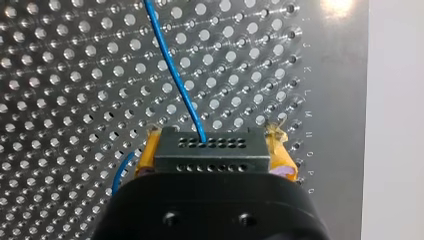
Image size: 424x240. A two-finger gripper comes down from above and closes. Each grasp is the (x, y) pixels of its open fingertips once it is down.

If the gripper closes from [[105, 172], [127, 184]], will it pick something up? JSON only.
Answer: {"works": true}

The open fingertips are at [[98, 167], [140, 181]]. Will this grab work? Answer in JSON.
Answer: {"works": true}

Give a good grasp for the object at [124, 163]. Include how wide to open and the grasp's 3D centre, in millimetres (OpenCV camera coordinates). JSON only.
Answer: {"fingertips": [[105, 194], [143, 141]], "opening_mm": 80, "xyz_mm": [-98, 44, 329]}

